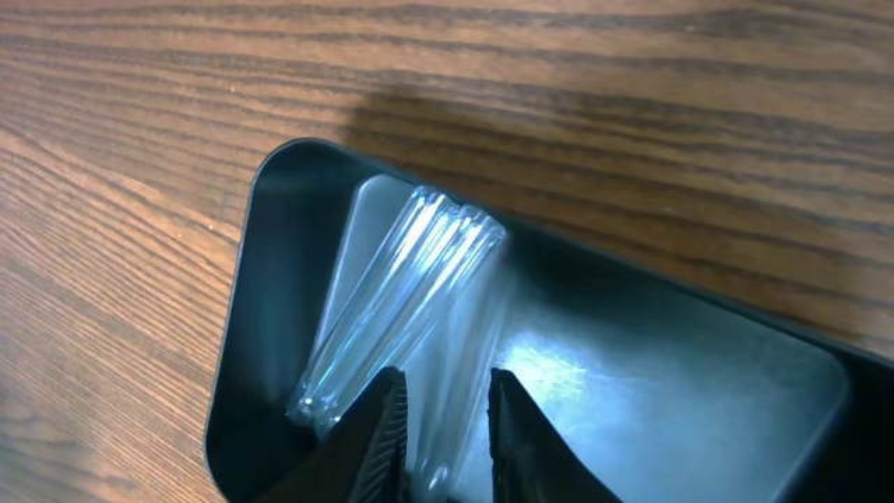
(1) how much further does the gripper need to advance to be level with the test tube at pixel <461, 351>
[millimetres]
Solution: 55 millimetres.
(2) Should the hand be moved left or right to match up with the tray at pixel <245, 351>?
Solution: Left.
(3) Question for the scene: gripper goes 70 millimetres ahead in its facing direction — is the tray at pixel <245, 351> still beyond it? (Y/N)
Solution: N.
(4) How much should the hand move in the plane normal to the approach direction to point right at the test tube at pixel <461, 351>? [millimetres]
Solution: 5 millimetres to the right, 34 millimetres down.
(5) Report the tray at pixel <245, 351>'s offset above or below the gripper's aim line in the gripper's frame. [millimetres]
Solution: 30 millimetres down.
